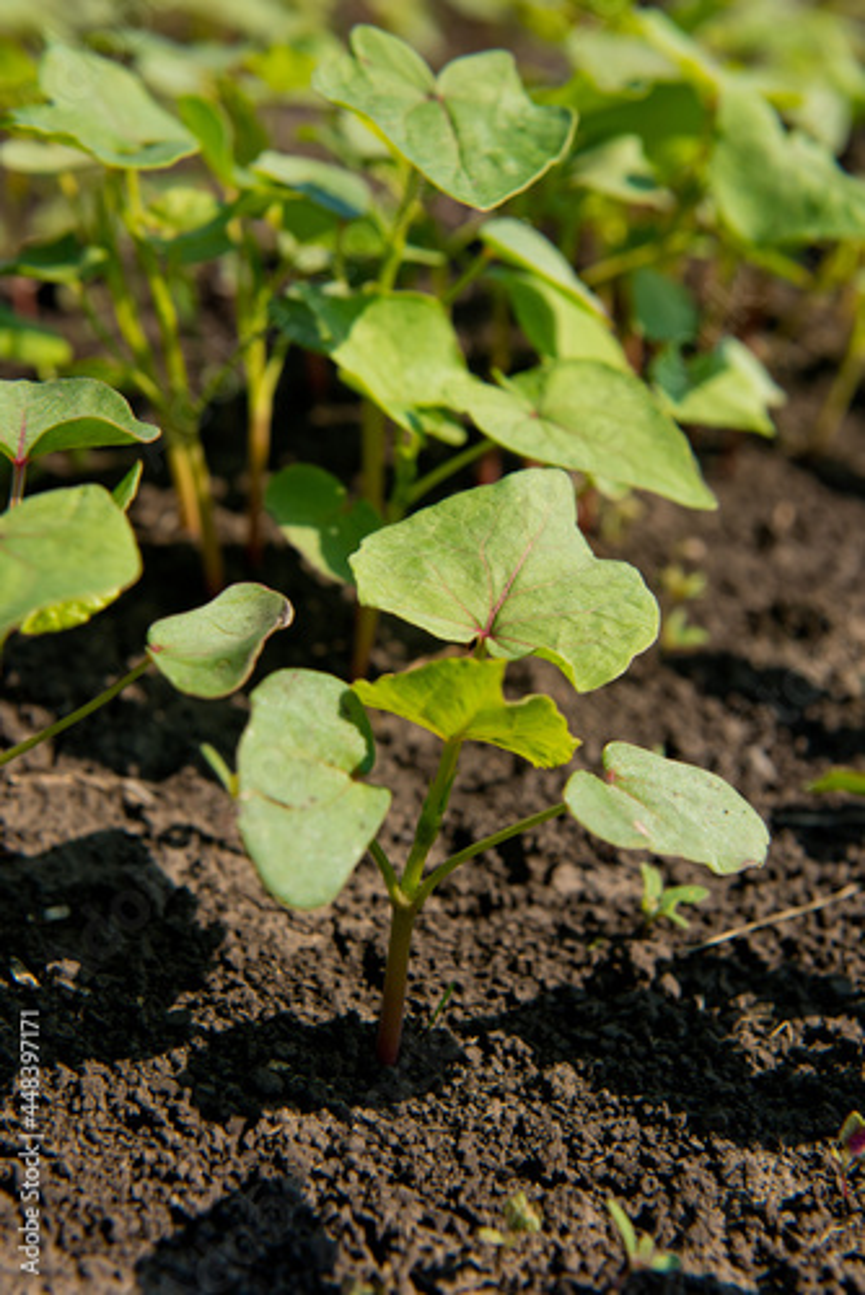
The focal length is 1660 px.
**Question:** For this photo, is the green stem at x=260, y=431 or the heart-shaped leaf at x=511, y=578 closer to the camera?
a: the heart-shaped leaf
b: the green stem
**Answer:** a: the heart-shaped leaf

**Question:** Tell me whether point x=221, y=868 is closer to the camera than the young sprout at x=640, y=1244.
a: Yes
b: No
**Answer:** b: No

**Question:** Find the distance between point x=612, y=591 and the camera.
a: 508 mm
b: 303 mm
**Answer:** b: 303 mm

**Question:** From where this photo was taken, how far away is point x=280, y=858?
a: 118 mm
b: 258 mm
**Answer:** b: 258 mm

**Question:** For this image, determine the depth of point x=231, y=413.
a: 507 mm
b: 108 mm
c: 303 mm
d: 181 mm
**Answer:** a: 507 mm

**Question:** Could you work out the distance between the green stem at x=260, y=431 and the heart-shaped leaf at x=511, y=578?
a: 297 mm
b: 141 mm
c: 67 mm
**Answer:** b: 141 mm

